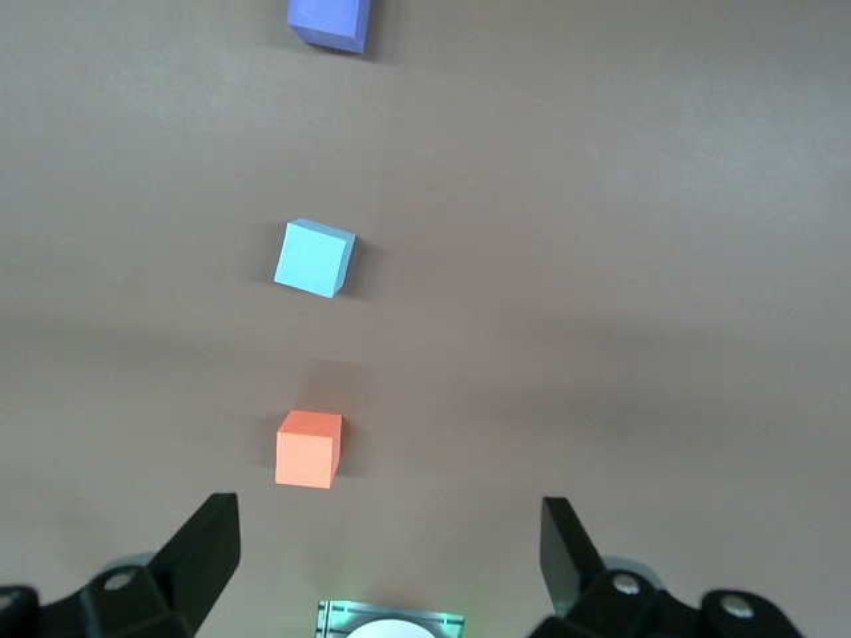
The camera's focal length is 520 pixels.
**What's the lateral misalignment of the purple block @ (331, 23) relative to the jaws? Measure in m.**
Roughly 0.071 meters to the left.

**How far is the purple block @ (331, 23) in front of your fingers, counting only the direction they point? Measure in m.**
I'd say 0.315 meters.

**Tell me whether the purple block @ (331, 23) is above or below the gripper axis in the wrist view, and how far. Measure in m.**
Move 0.284 meters up.

